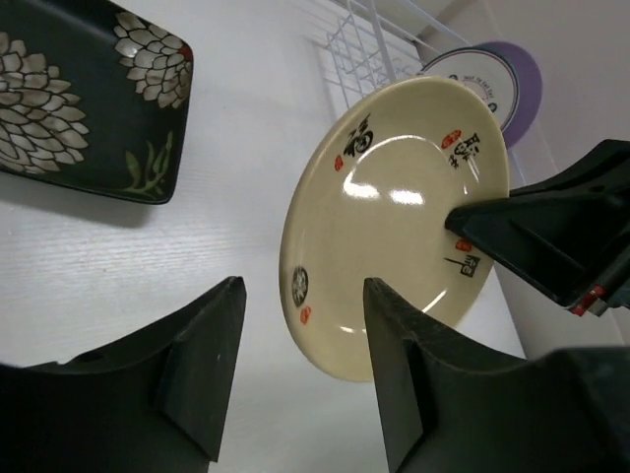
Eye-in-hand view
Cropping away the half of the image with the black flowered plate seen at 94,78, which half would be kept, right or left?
right
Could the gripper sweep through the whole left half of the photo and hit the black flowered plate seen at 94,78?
yes
